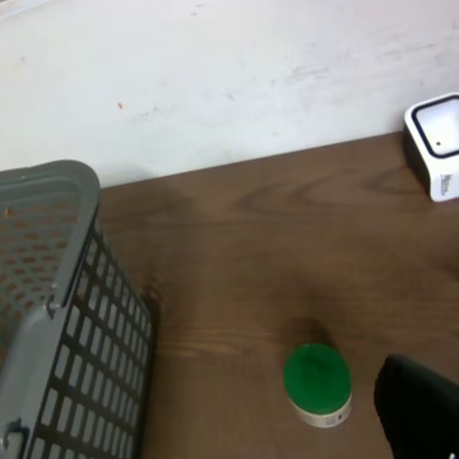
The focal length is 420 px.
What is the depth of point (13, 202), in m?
0.47
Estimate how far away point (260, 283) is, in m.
0.58
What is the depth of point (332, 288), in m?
0.55
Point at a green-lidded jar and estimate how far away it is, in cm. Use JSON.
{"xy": [316, 370], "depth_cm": 41.6}
